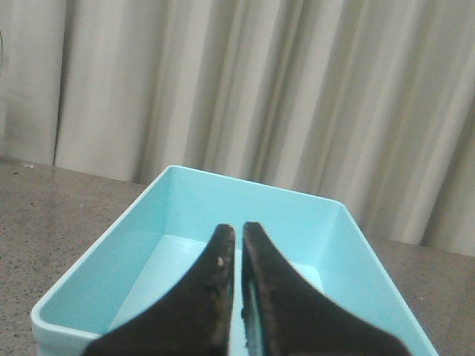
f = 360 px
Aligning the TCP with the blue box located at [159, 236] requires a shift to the left.
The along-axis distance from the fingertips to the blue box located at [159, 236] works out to 0.32 metres.
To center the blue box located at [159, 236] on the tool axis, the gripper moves 0.10 metres left and 0.19 metres down.
